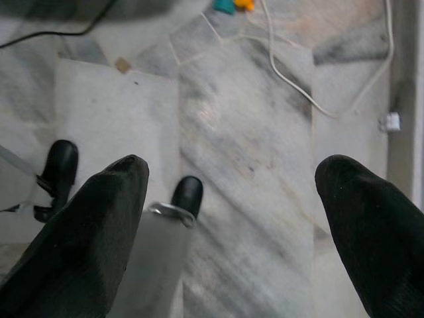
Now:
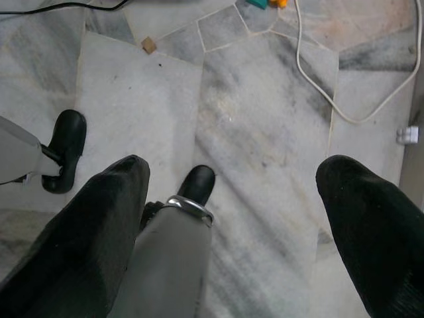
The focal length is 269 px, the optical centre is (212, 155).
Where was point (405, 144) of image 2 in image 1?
[389, 133]
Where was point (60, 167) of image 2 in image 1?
[52, 198]
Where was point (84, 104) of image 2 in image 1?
[66, 131]
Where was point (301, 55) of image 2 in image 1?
[274, 56]
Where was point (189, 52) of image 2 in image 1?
[163, 67]
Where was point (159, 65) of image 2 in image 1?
[136, 83]
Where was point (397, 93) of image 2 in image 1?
[374, 82]
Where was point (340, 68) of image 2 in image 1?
[315, 64]
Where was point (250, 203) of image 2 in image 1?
[242, 209]
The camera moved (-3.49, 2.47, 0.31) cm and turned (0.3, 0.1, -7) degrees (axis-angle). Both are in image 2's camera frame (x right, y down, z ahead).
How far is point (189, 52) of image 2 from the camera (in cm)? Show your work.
In image 1: (163, 67)
Lens distortion: small
Without the rotation = (163, 67) rotated by (-0.3, -0.1, 7) degrees = (174, 63)
Parallax in x = 174 - 189 = -15 px
Pixels from centre = 174 - 212 = -38 px
Depth = (focal length * move right - pixels from centre * move ahead) / parallax = (269 * (-3.49) - (-38) * 0.31) / (-15) = (-938.81 - (-11.78)) / (-15) = -927.03 / (-15) = 61.8 cm
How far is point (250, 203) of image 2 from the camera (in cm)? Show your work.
In image 1: (242, 209)
Lens distortion: small
Without the rotation = (242, 209) rotated by (-0.3, -0.1, 7) degrees = (235, 214)
Parallax in x = 235 - 250 = -15 px
Pixels from centre = 235 - 212 = 23 px
Depth = (focal length * move right - pixels from centre * move ahead) / parallax = (269 * (-3.49) - 23 * 0.31) / (-15) = (-938.81 - 7.13) / (-15) = -945.94 / (-15) = 63.1 cm
